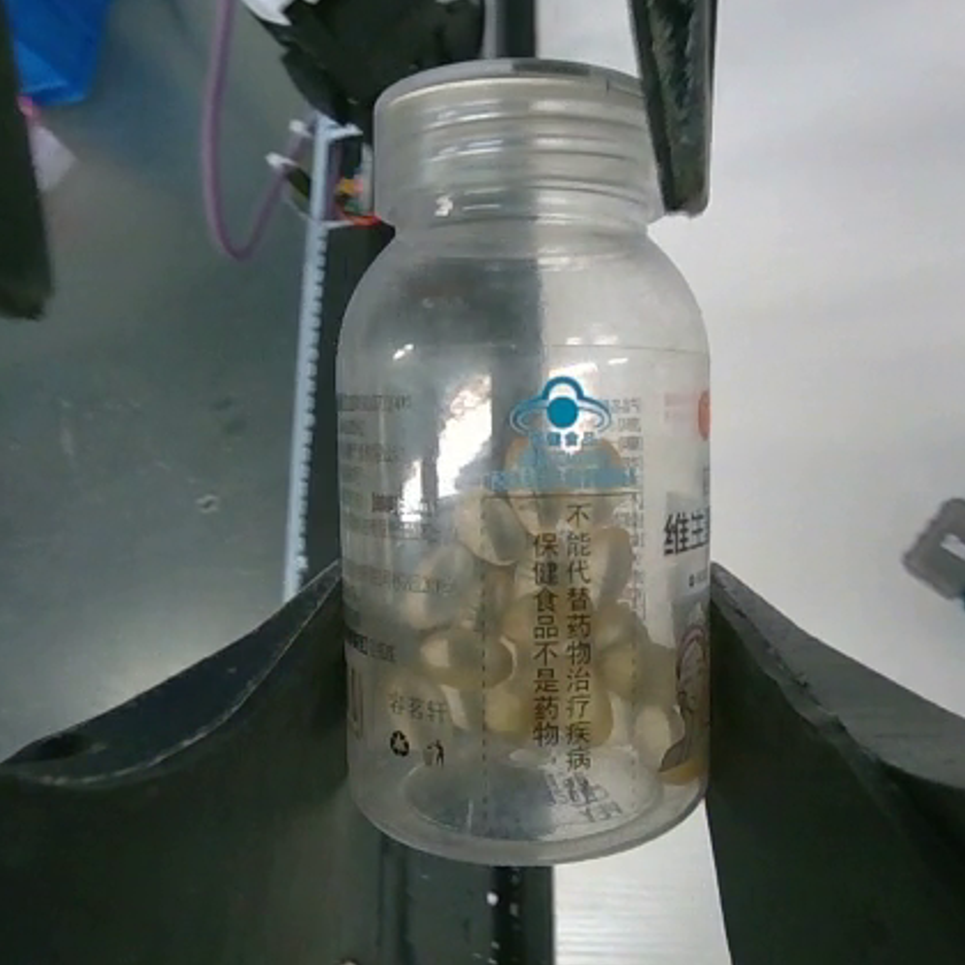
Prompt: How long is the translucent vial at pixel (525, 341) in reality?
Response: It comes to about 94 millimeters.

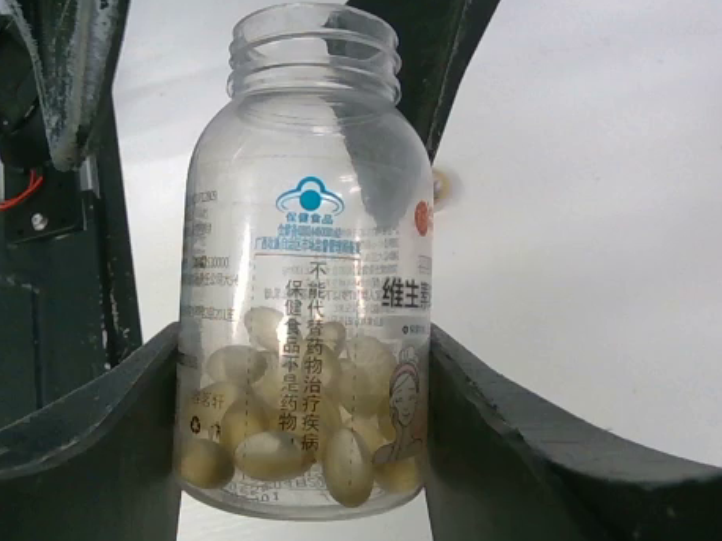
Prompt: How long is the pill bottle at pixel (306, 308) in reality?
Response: It comes to about 91 millimeters.

